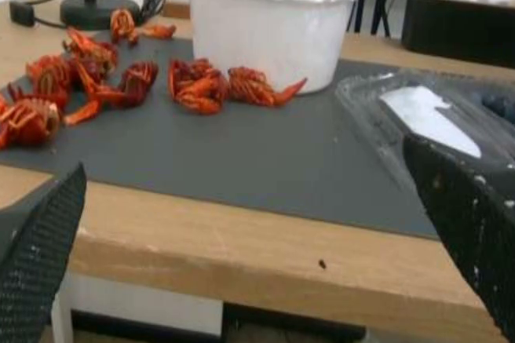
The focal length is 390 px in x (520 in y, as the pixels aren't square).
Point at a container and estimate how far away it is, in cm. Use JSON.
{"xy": [279, 24], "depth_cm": 40.7}
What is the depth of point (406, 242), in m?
0.25
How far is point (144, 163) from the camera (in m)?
0.30
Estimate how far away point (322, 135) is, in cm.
37.0
